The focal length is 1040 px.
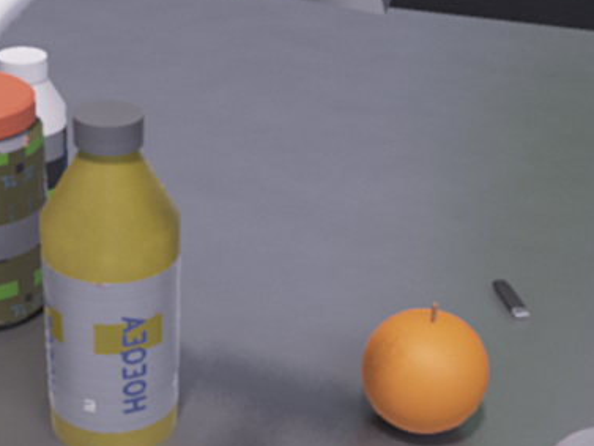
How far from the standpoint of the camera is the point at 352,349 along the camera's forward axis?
58.7 cm

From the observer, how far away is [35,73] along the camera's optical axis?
25.43 inches

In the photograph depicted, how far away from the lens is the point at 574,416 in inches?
21.53

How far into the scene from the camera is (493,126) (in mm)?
898

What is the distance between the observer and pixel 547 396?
56.1 cm

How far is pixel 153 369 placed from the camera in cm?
47.9

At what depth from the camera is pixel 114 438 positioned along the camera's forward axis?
0.487 m

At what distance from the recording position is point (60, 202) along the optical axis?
0.447 m

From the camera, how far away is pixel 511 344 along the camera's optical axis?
23.76 inches

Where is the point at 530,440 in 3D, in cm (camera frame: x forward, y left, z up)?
(52.7, -11.9, -11.1)

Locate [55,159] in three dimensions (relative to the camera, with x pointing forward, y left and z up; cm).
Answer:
(67.0, 15.5, 4.0)

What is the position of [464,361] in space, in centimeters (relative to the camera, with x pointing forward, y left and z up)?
(49.8, -8.0, -6.6)
